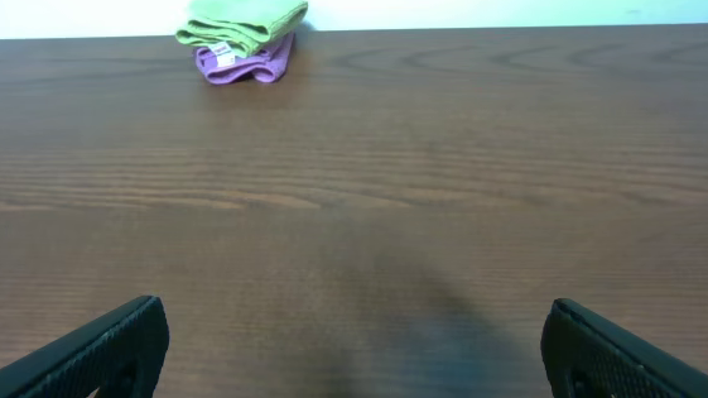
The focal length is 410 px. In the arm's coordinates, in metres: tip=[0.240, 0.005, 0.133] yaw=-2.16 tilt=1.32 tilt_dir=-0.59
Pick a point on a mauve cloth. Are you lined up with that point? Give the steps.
Mauve cloth: pixel (265, 65)
Where the gripper would land if lowered straight down: below the image
Offset right in the image ≈ -0.100 m
Offset up in the image ≈ 0.380 m
Image right, in the arm's axes = (cos(yaw), sin(yaw)) = (cos(-2.16), sin(-2.16)) = (-0.556, -0.831)
Image up, in the arm's axes = (-sin(yaw), cos(yaw)) = (0.831, -0.556)
Move = offset right × image right + offset up × image up = -0.100 × (-0.556, -0.831) + 0.380 × (0.831, -0.556) = (0.371, -0.128) m
Goal = tip + move = (0.240, 0.005) + (0.371, -0.128) = (0.611, -0.123) m
Distance to move = √(0.371² + (-0.128)²) = 0.392 m
Lined up (within 0.02 m)? 0.392 ≥ 0.02, so no
